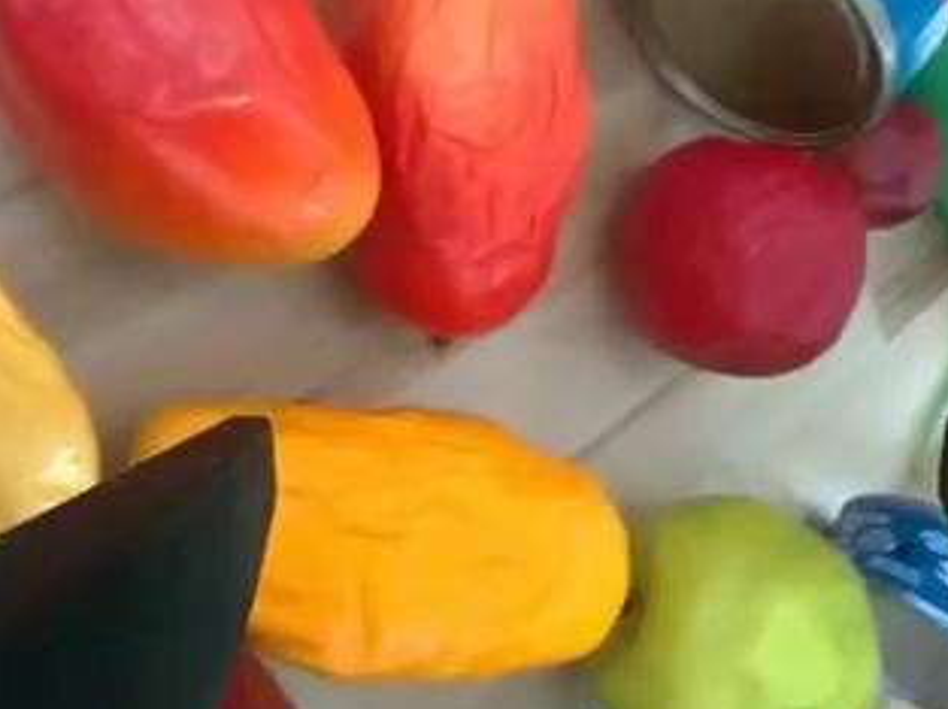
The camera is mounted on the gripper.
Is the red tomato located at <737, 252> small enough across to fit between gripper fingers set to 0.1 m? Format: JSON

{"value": true}

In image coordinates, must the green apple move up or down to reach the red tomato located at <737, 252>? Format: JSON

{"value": "up"}

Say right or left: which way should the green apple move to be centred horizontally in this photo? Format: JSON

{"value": "left"}

